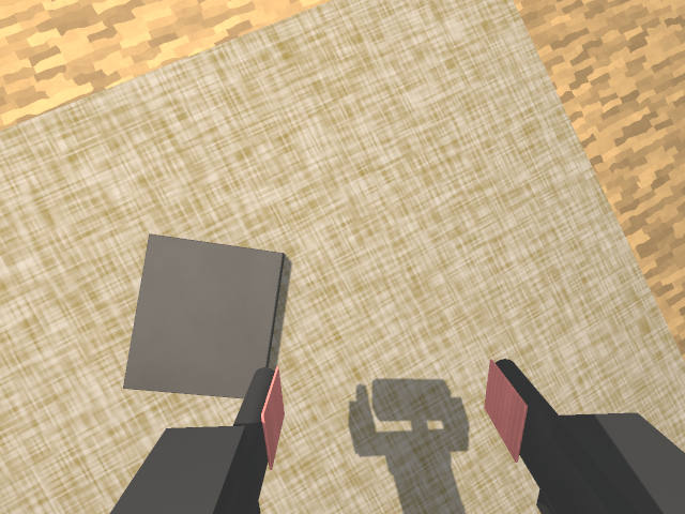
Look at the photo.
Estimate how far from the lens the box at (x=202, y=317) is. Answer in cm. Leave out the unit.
26.2
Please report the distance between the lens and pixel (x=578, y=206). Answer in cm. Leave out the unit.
33.8
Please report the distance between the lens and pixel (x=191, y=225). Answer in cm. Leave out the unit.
28.7
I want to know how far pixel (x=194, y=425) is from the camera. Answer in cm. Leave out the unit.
28.2
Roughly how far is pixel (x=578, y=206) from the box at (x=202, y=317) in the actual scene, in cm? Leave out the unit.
41.1
